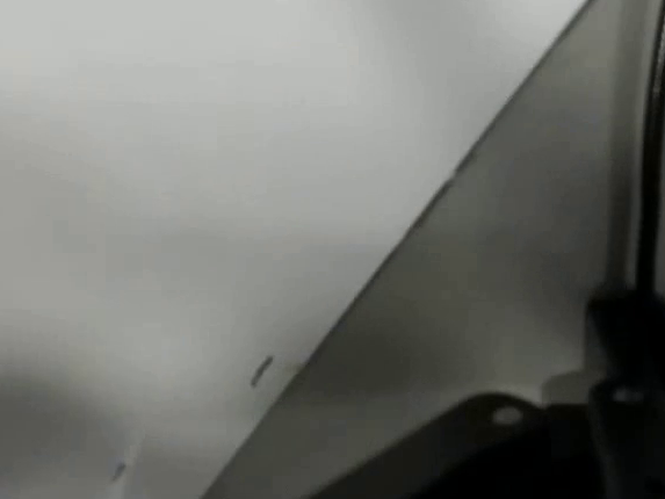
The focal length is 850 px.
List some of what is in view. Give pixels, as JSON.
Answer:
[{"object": "cable", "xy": [663, 77]}]

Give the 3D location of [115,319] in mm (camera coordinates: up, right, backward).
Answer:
(-13, -38, -165)

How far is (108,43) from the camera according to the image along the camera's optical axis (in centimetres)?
14.3

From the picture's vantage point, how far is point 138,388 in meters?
0.171

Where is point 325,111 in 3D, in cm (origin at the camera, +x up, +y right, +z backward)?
(2.3, -0.1, -14.7)

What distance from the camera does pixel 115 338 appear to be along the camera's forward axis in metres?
0.166

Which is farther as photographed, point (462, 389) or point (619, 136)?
point (462, 389)

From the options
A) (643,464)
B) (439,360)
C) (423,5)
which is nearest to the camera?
(643,464)

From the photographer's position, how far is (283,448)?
0.585 ft

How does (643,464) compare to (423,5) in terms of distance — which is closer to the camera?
(643,464)

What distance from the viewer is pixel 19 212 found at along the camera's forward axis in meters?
0.156

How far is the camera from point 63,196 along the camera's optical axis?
0.506 feet

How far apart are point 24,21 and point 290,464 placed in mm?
96

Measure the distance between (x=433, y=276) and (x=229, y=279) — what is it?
37 millimetres

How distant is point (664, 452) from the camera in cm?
10.0

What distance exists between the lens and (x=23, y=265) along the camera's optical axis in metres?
0.160

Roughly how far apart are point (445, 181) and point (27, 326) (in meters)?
0.079
